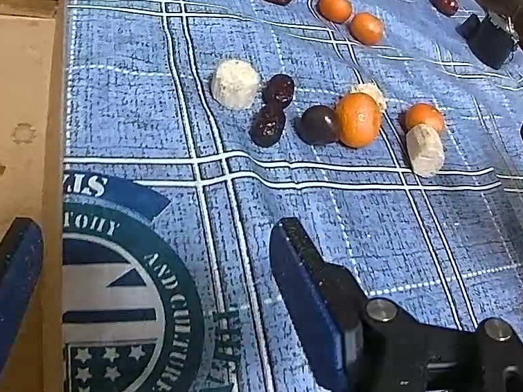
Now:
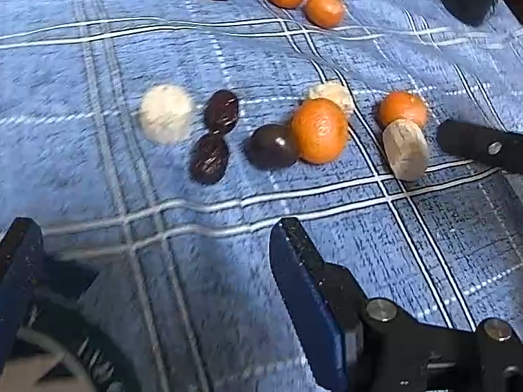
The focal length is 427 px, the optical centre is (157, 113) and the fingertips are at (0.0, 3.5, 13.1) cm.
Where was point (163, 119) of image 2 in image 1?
[234, 86]
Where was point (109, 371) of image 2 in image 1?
[174, 284]
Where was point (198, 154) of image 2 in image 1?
[259, 119]
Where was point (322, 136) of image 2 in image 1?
[361, 122]
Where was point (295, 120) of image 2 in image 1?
[339, 106]
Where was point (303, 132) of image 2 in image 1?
[345, 117]
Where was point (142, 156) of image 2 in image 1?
[212, 114]
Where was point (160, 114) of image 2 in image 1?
[232, 82]
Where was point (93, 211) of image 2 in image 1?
[169, 151]
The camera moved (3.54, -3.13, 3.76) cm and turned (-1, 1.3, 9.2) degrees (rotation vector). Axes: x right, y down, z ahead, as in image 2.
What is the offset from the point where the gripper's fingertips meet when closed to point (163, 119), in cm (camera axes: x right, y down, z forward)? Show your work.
Match in image 1: (234, 86)
Lens distortion: small
With the camera's turn undone = (234, 86) rotated by (1, -1.3, -9.2) degrees = (218, 67)
Shift in x = 218 - 163 = 55 px
Pixels from centre = 218 - 157 = 61 px
Depth = (focal length · move right - pixels from centre · move ahead) / shift = (427 · 3.54 - 61 · 3.76) / 55 = (1511.58 - 229.36) / 55 = 1282.22 / 55 = 23.3 cm
Right of the camera = (x - centre x) · depth / focal length = (163 - 157) · 23.3 / 427 = 0.3 cm
Down from the camera = (y - centre y) · depth / focal length = (119 - 113) · 23.3 / 427 = 0.3 cm
From the fingertips = (right, down, depth) - fingertips = (0.3, 0.3, 23.3) - (0.0, 3.5, 13.1) = (0.3, -3.2, 10.2) cm
Is that point where the fingertips would close? no
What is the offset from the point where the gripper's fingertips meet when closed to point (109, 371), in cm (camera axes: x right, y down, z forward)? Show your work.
Match in image 1: (174, 284)
Lens distortion: too large to triangulate
Depth ≈ 14.8 cm
Right of the camera ≈ -1.9 cm
Down from the camera ≈ 10.4 cm
From the fingertips = (right, down, depth) - fingertips = (-1.9, 10.4, 14.8) - (0.0, 3.5, 13.1) = (-1.9, 6.9, 1.7) cm
Is that point where the fingertips would close? no
